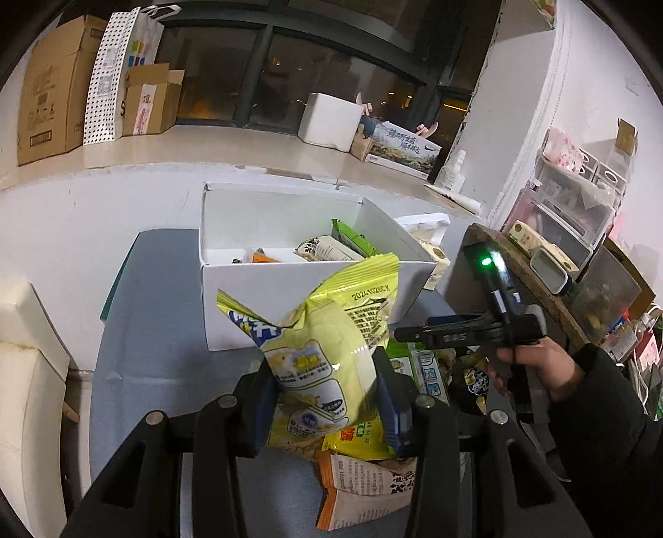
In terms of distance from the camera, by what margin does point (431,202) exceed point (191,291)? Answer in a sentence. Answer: The depth of point (431,202) exceeds that of point (191,291) by 0.275 m.
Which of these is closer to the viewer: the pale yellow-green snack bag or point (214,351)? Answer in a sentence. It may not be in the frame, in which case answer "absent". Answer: Depth-wise, of the pale yellow-green snack bag and point (214,351), the nearer is the pale yellow-green snack bag.
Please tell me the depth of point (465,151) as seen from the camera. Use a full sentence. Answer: The distance between the camera and point (465,151) comes out to 0.719 m.
